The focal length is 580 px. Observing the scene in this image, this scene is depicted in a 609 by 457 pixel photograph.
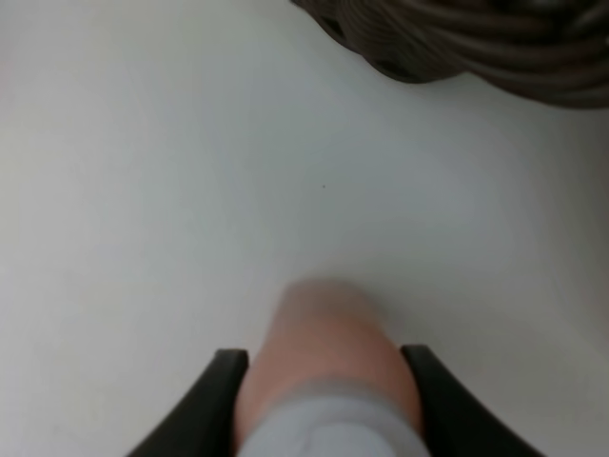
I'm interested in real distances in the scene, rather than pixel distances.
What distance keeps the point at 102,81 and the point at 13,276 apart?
6.3 cm

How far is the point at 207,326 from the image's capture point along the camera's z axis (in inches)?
7.02

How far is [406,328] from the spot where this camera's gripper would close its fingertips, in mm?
73

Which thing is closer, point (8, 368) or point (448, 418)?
point (448, 418)

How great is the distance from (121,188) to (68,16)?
0.170 feet

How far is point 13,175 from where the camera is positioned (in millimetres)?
171

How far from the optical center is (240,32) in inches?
6.94

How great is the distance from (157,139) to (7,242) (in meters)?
0.053

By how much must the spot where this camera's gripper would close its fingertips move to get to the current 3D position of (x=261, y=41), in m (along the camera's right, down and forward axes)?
(-0.016, -0.088, 0.057)

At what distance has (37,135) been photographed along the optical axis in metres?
0.170

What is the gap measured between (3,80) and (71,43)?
23 millimetres

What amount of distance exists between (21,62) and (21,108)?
1.3 centimetres

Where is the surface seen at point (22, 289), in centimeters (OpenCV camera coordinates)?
(-8.4, 1.7, 17.2)

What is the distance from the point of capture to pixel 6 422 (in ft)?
0.571

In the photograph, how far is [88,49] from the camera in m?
0.171

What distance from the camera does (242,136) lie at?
178 mm

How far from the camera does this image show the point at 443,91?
185 millimetres

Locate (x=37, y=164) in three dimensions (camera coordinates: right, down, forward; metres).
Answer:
(-0.079, -0.020, 0.171)

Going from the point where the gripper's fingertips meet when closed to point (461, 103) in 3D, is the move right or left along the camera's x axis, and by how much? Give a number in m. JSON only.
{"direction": "right", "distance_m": 0.047}

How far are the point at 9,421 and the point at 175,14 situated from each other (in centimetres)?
13.1

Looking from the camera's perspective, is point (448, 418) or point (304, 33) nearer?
point (448, 418)

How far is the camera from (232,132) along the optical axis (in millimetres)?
177

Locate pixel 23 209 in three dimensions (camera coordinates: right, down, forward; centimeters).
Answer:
(-8.3, -0.6, 17.1)
